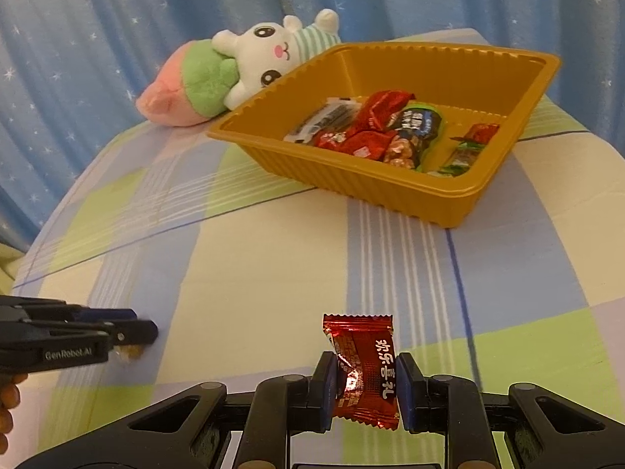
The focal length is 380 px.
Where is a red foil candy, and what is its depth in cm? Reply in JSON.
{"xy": [360, 340], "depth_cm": 14.7}
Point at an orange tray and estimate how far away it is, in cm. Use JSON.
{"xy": [474, 84], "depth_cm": 32.8}
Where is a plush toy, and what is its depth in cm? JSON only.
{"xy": [267, 49], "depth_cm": 44.1}
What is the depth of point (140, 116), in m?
0.709
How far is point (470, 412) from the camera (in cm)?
7.7
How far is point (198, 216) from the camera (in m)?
0.356
